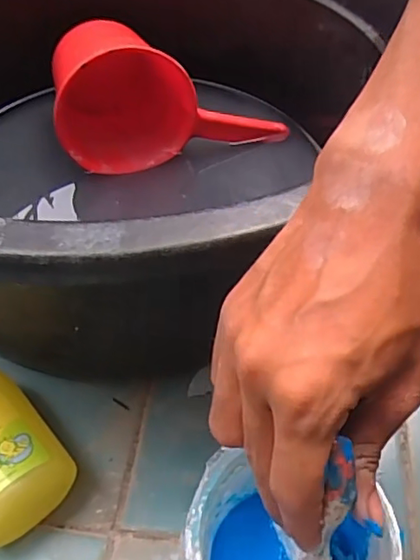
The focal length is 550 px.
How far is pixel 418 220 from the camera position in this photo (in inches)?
7.77

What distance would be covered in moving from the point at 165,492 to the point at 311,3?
1.608 ft

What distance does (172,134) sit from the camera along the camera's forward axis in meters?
0.605

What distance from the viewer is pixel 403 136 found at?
0.200 m

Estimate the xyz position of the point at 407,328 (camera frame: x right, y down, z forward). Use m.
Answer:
(0.071, 0.017, 0.195)

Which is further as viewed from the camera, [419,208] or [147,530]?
[147,530]

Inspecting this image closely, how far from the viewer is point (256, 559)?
0.941 ft

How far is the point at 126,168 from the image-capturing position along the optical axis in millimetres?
596

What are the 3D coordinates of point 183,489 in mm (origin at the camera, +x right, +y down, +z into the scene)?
(-18, 147, 406)

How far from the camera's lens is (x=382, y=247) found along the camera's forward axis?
0.195 metres

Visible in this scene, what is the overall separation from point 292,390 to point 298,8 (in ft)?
1.701

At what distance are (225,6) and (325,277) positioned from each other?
53.7 centimetres

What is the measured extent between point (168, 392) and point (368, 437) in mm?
252

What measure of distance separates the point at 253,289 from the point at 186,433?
0.790ft

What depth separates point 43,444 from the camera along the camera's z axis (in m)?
0.380

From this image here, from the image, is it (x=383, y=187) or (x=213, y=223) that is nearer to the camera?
(x=383, y=187)

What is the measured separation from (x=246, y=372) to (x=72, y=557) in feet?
0.844

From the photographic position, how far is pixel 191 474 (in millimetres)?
412

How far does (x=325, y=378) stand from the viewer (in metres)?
0.184

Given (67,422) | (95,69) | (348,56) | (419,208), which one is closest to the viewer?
(419,208)

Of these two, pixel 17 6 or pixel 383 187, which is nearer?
pixel 383 187

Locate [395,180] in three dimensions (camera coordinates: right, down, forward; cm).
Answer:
(6.9, -3.7, 19.7)

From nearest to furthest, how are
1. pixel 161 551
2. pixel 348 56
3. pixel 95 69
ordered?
pixel 161 551
pixel 348 56
pixel 95 69
